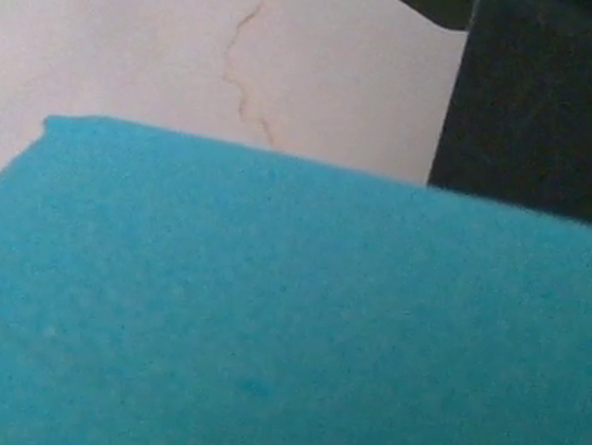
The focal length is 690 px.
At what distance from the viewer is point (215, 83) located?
0.777 ft

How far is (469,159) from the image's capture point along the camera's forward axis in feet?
0.274

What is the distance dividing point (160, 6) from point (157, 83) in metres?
0.042

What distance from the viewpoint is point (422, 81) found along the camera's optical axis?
215 mm

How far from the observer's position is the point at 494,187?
0.081 m

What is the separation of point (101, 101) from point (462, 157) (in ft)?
0.621

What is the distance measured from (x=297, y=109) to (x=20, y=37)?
136 mm

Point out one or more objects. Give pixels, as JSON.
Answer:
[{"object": "paper box", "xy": [357, 428]}]

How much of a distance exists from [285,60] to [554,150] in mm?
167

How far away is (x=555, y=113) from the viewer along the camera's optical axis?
78 millimetres

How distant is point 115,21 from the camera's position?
0.270 m

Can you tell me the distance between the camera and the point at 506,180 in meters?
0.080

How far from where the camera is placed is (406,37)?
226 mm

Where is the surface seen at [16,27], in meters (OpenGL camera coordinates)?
(-0.119, 0.083, -0.286)

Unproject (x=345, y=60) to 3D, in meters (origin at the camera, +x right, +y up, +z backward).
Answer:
(0.015, 0.051, -0.228)
